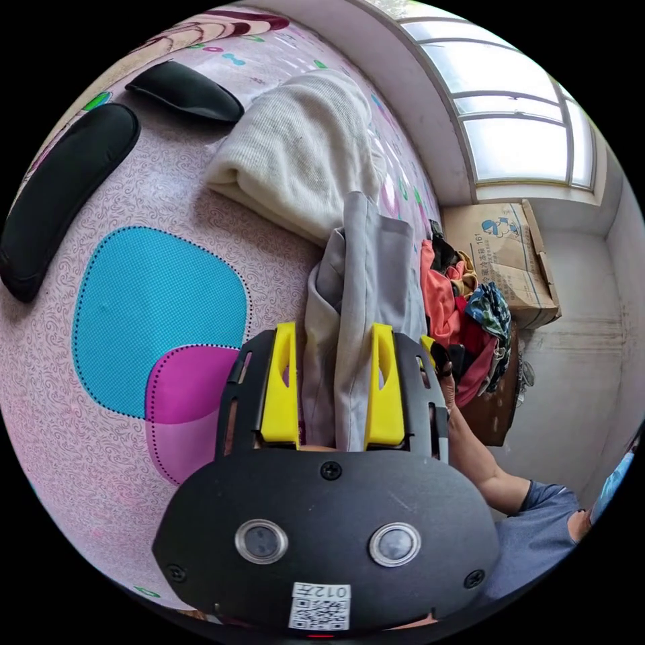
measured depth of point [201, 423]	10.6 centimeters.
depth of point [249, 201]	12.1 centimeters.
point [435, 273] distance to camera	58.9 centimeters.
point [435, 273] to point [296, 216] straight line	62.5 centimeters.
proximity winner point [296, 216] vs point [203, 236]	Point [203, 236].
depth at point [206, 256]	11.0 centimeters.
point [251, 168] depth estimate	8.9 centimeters.
